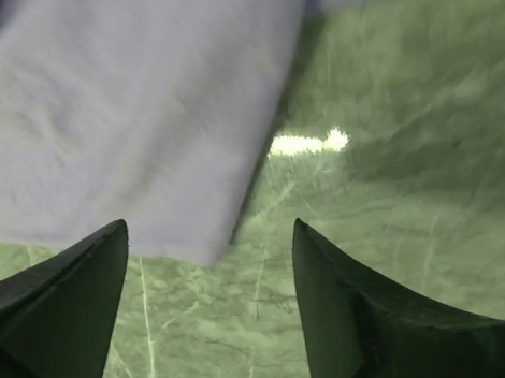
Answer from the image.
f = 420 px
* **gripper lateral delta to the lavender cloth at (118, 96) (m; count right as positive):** -0.046
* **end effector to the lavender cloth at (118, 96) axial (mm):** 78
